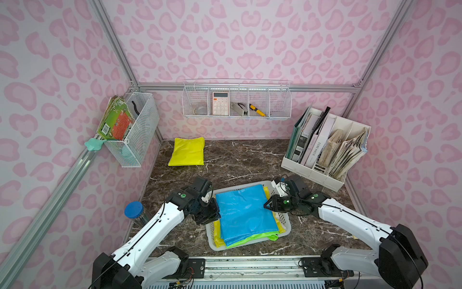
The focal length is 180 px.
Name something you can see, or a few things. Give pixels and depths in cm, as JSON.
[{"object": "white desktop file organizer", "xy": [322, 145], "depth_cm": 90.7}, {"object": "grey stapler", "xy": [242, 110], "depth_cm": 90.8}, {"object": "green red booklet", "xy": [118, 118], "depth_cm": 74.8}, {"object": "pink white calculator", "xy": [220, 98], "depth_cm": 96.6}, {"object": "green file folder", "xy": [297, 128], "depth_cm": 85.7}, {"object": "yellow black utility knife", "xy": [252, 107], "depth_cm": 101.4}]
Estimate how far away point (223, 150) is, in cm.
117.2
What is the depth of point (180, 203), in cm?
52.9
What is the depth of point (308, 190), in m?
0.66
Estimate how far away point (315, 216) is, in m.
0.60
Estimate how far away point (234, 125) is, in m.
1.19
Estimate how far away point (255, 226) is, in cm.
73.4
